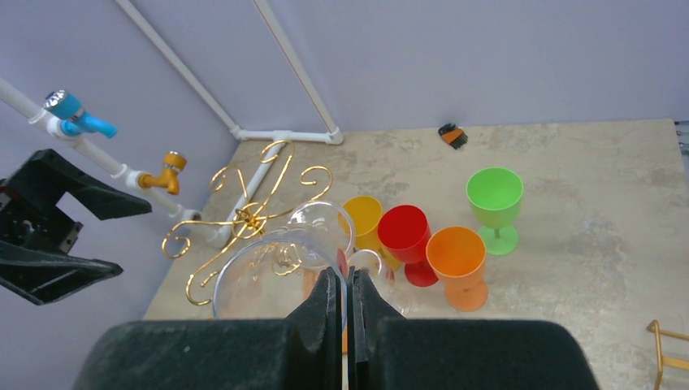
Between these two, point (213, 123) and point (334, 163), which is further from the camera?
point (213, 123)

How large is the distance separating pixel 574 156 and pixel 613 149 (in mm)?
68

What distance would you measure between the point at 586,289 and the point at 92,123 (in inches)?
31.93

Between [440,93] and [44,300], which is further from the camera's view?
[440,93]

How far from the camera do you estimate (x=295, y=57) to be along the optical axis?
76.1cm

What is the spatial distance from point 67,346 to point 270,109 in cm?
74.0

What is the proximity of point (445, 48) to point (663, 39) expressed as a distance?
1.155 feet

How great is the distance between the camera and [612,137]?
702mm

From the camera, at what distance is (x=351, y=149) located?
94.8cm

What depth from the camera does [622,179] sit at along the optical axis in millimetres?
649

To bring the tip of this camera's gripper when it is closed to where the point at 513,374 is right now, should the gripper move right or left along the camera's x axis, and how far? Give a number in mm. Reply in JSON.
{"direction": "right", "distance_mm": 16}

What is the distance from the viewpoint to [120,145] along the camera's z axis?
83.6 centimetres

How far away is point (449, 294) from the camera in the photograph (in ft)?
1.993

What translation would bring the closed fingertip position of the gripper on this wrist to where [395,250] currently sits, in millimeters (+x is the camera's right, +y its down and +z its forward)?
(71, 53, 403)

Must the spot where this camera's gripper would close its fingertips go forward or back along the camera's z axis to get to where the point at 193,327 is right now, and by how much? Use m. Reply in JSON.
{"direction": "back", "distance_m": 0.115}

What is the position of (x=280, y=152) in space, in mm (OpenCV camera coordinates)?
(-209, -141, 1047)

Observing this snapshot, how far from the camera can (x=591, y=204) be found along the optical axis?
0.645 m

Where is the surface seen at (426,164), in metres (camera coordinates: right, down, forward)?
(0.178, -0.083, 0.831)

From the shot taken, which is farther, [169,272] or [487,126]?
[169,272]

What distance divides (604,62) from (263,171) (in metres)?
0.810

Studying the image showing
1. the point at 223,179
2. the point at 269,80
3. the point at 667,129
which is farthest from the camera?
the point at 223,179

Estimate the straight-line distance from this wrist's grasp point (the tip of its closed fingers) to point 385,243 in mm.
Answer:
425

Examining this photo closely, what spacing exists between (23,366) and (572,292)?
1.038 metres

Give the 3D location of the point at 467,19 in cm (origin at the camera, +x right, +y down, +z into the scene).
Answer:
(21.3, -33.1, 64.1)

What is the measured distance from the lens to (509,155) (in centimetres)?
76.6

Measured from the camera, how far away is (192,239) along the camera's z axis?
0.969m

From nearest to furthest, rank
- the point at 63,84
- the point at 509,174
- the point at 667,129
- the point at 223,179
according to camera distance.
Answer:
the point at 509,174 < the point at 667,129 < the point at 63,84 < the point at 223,179
